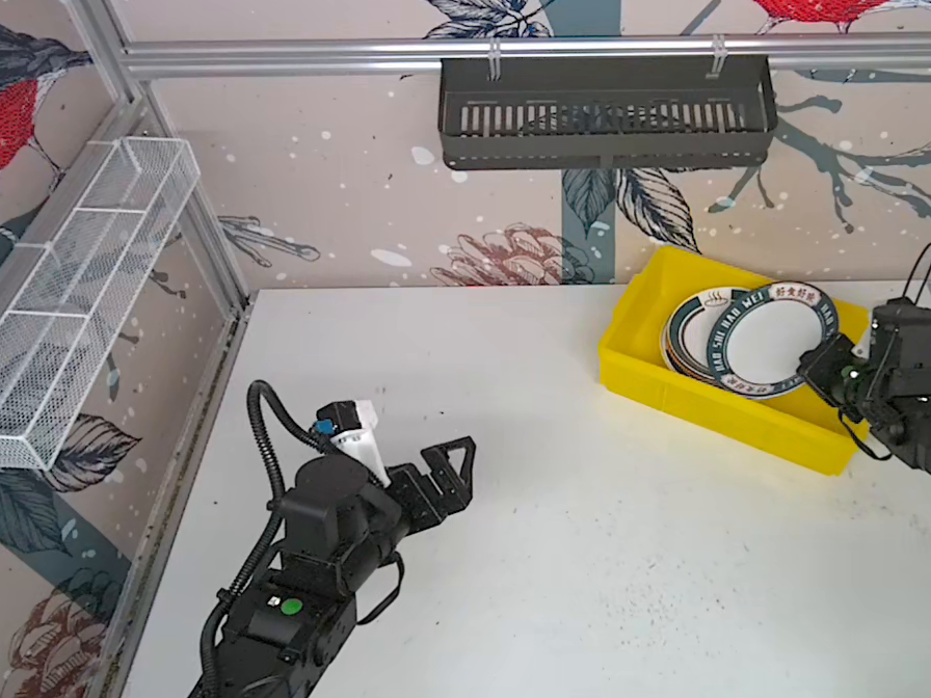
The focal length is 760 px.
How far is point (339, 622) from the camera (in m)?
0.594
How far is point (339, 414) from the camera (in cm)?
70.7
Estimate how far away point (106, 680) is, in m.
0.900
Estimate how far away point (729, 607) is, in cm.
90.3
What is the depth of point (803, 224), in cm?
121.5
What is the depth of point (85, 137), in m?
0.924
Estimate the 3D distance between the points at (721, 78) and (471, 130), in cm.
32.8
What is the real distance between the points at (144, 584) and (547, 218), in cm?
76.5
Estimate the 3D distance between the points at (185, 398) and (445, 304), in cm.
42.7
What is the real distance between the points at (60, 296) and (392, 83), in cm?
48.6
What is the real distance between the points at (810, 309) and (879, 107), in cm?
30.7
